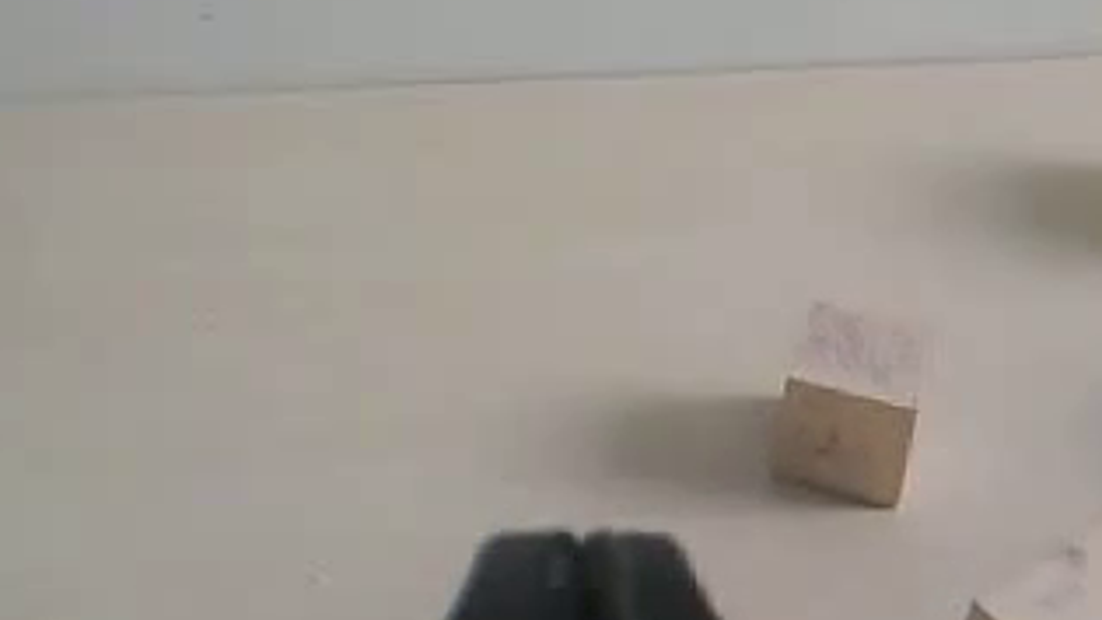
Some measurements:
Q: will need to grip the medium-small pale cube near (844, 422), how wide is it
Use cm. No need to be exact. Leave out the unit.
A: 4
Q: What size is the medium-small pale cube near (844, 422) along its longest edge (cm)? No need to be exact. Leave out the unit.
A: 5
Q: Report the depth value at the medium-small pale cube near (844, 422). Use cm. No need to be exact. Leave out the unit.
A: 50
